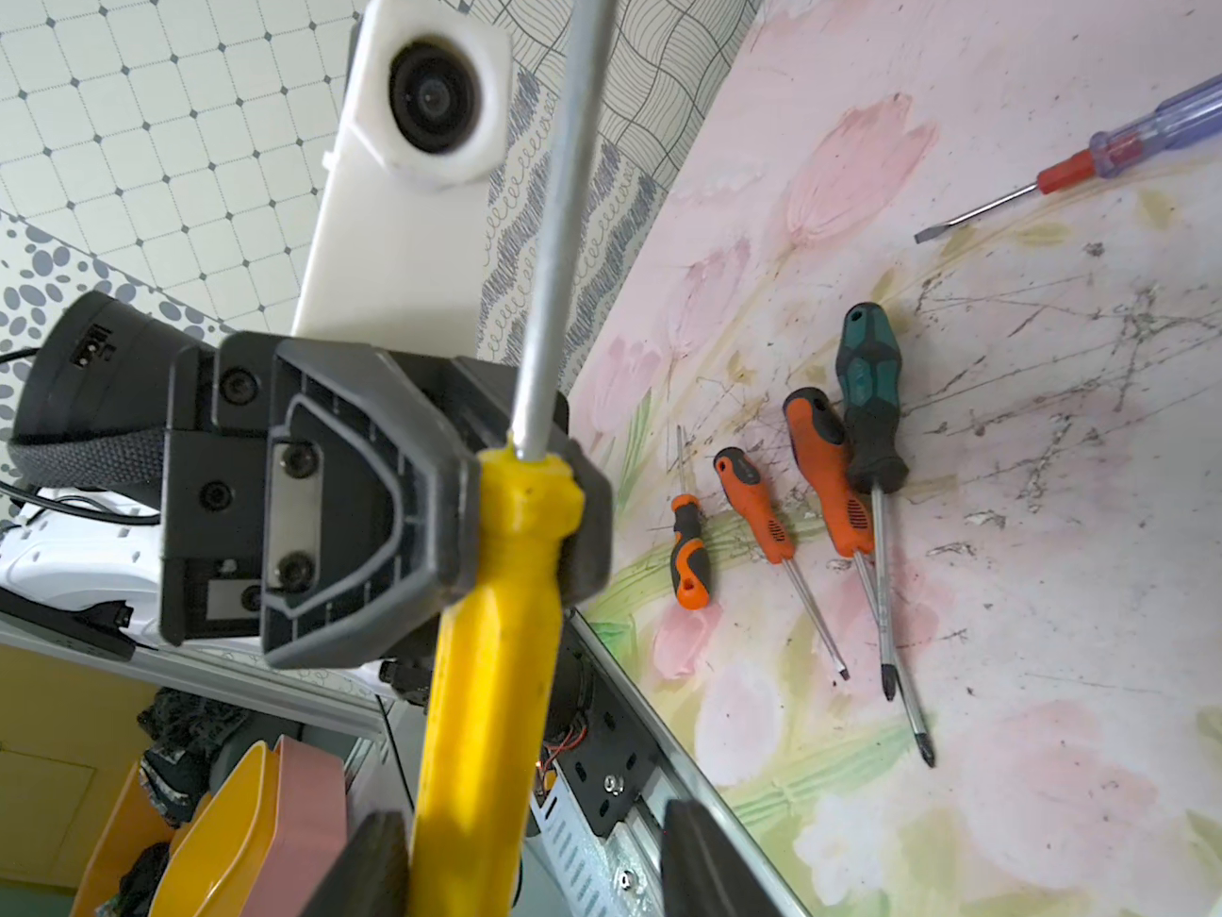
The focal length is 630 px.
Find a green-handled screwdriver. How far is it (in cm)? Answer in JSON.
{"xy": [866, 350], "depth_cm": 35.1}
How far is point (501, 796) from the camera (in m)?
0.09
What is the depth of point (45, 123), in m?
0.53
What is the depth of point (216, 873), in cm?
78.1
